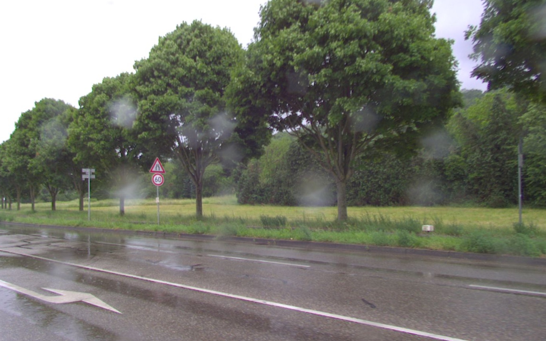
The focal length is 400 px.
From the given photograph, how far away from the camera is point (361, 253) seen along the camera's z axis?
11442 mm

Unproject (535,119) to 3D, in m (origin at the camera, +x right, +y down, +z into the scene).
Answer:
(23.82, -4.50, 39.84)

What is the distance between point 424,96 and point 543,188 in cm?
2949

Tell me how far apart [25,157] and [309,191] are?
34.6 meters

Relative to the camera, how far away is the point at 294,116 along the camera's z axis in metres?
21.4

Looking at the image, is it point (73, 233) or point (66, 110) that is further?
point (66, 110)

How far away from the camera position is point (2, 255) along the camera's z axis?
10164 mm

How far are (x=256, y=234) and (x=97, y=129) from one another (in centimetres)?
1817

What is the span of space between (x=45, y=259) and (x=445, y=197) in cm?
4190

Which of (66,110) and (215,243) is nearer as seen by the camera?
(215,243)

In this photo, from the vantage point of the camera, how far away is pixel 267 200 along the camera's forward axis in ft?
189

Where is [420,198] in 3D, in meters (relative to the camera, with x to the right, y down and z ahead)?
(15.83, 3.08, 45.22)

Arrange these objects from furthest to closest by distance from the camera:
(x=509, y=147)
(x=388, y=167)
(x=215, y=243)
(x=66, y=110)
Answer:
(x=388, y=167), (x=66, y=110), (x=509, y=147), (x=215, y=243)

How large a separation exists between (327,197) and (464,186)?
49.9ft

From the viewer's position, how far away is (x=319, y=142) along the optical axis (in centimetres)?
2131

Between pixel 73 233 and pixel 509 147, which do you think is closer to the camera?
pixel 73 233

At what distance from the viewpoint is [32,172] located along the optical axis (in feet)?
133

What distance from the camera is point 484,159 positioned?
140 ft

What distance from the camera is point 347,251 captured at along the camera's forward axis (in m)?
11.6

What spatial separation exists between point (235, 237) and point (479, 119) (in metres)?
42.1

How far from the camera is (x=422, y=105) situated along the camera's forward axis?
1520cm

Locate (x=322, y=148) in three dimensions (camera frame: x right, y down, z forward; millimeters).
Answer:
(2452, -1073, 20877)

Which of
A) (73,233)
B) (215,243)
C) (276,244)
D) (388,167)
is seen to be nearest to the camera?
(276,244)
